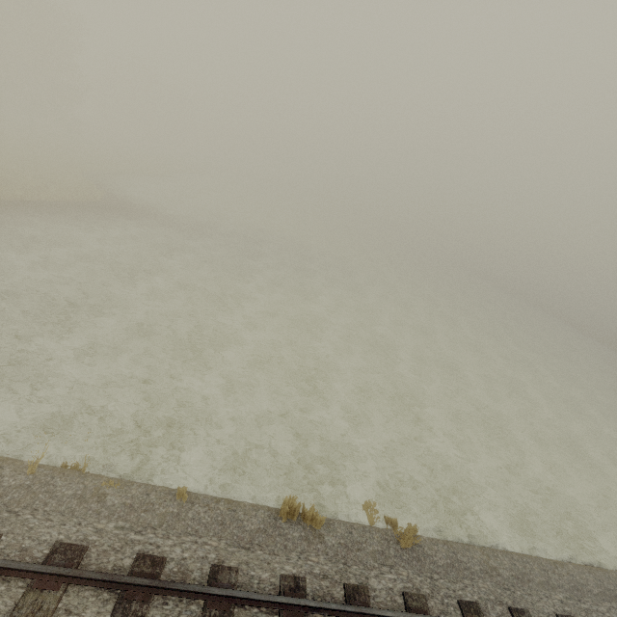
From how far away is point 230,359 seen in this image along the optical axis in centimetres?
1401

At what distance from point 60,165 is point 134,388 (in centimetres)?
2940

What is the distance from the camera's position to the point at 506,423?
1752cm

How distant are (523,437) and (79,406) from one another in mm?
20519

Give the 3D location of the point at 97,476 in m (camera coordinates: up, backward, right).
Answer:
(-3.86, -7.07, -4.83)

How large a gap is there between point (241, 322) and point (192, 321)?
2.66 metres

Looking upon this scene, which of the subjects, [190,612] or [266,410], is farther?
[266,410]

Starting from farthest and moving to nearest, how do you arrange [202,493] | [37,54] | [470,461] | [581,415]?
1. [37,54]
2. [581,415]
3. [470,461]
4. [202,493]

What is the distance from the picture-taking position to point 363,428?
13.0 meters

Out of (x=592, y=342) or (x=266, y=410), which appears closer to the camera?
(x=266, y=410)

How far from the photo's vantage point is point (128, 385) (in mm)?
10734

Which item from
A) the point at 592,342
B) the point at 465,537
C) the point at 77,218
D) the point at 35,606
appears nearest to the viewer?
the point at 35,606

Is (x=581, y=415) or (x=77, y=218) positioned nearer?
(x=77, y=218)

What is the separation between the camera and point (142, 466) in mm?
8562

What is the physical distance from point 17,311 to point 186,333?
238 inches

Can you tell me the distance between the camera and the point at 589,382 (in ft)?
95.7

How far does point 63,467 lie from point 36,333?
6.27m

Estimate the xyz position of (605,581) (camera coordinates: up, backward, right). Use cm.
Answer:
(-811, -916, 883)

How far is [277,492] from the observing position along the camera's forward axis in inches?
364
